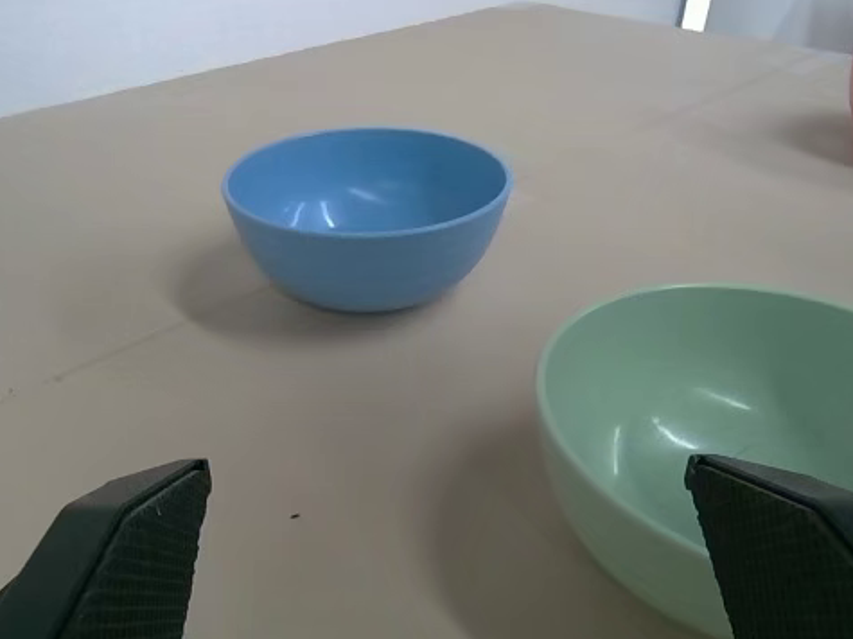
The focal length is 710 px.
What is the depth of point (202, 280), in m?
0.357
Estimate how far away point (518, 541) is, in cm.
21.9
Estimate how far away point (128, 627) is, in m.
0.072
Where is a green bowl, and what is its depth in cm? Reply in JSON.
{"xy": [789, 381], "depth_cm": 24.6}
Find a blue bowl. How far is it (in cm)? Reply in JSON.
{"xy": [361, 219], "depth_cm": 38.2}
